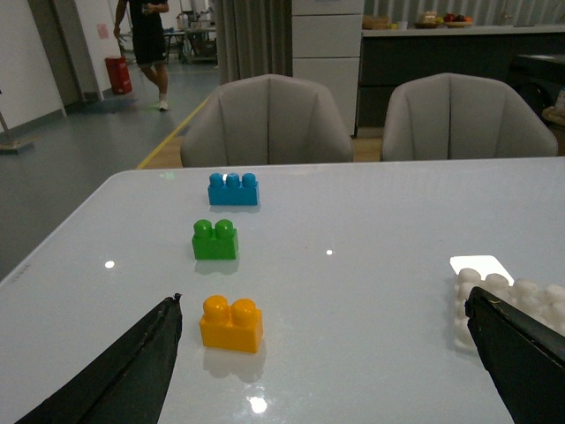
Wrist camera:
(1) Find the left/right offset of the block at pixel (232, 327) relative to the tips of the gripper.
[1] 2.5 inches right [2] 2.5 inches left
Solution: 2
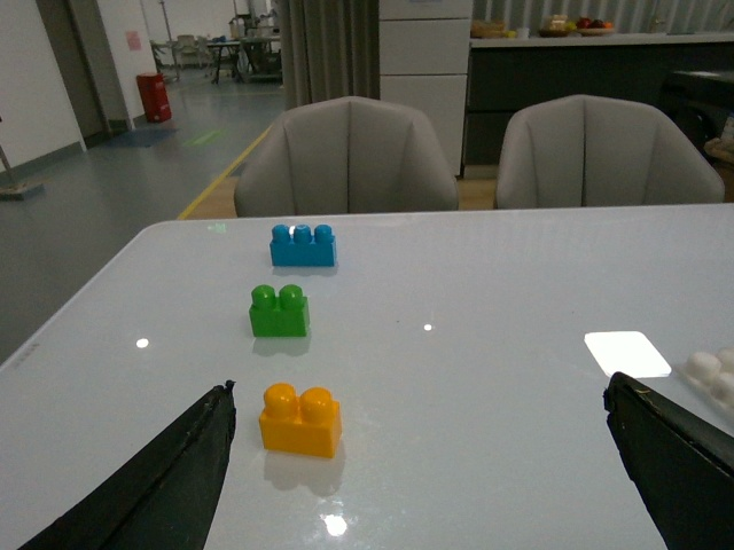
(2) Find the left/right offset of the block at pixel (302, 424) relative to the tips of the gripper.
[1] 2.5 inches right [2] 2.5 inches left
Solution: 2
